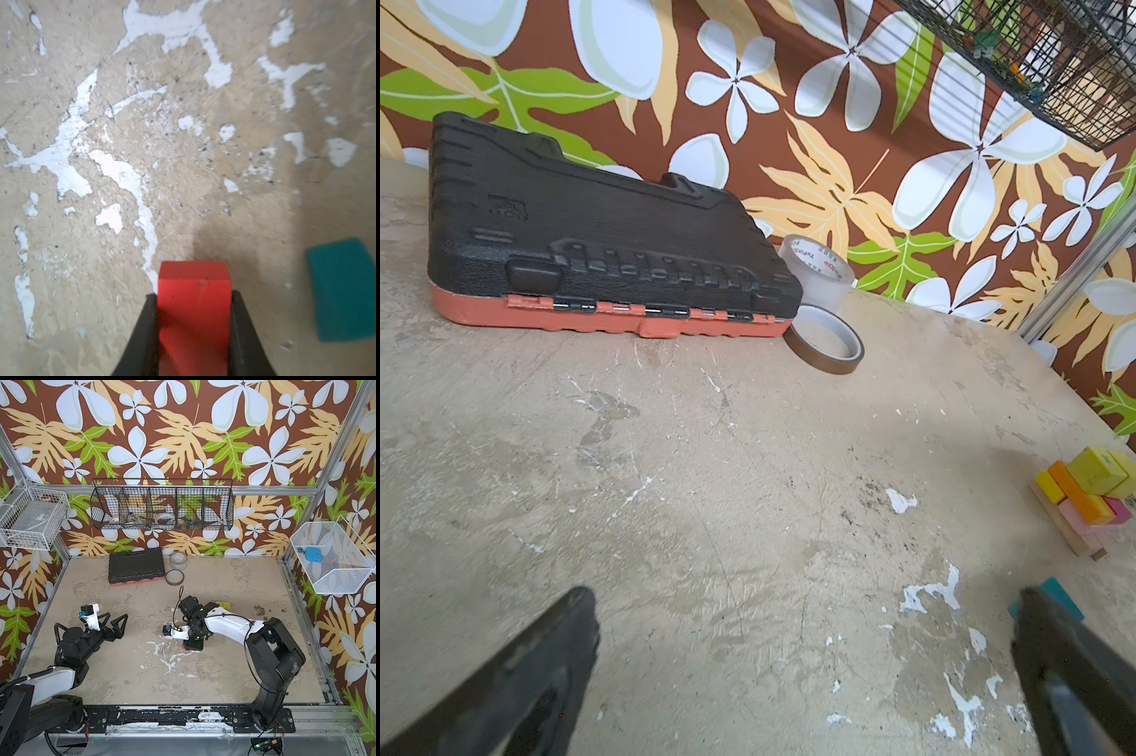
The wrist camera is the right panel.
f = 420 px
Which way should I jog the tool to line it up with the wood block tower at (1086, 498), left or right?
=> From what I can see, right.
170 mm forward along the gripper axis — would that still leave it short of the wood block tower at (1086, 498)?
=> yes
